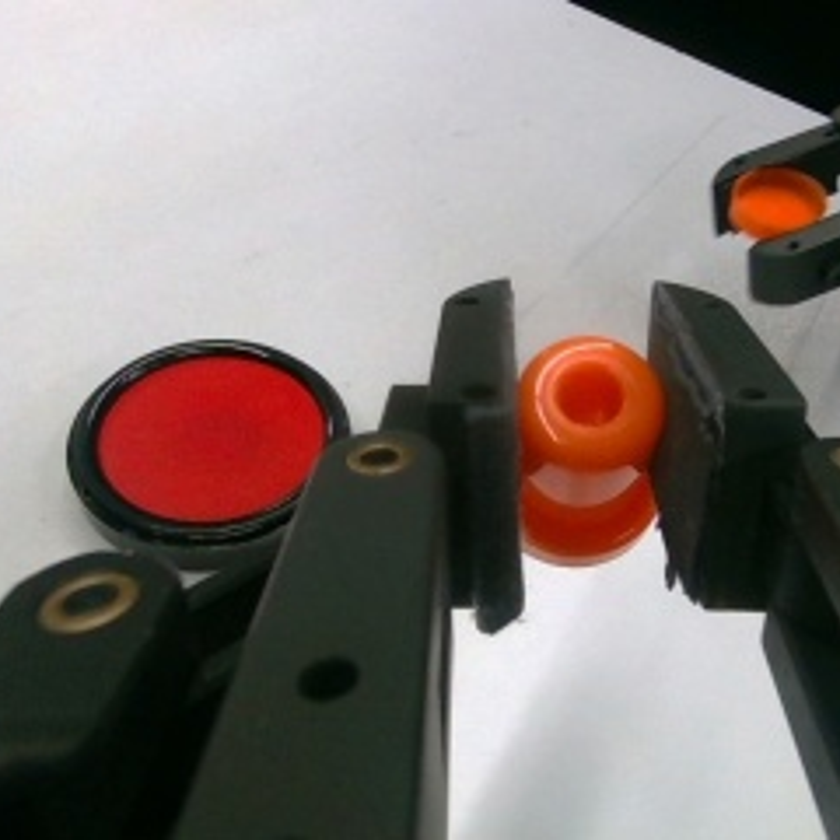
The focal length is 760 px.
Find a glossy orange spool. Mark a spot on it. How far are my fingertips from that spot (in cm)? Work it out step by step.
Where the fingertips would meet: at (562, 387), depth: about 10.8 cm
Glossy orange spool: at (586, 386), depth: about 10.2 cm
Forward = object depth - fingertip depth = 10.2 - 10.8 = -0.6 cm
Right of the fingertips: about 0.3 cm
Down from the fingertips: about 0.0 cm
Straight-line distance = sqrt(forward^2 + right^2 + down^2) = sqrt((-0.6)^2 + 0.3^2 + 0.0^2) = 0.7 cm
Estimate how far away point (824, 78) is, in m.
0.523
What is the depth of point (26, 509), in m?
0.185
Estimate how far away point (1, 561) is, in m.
0.175
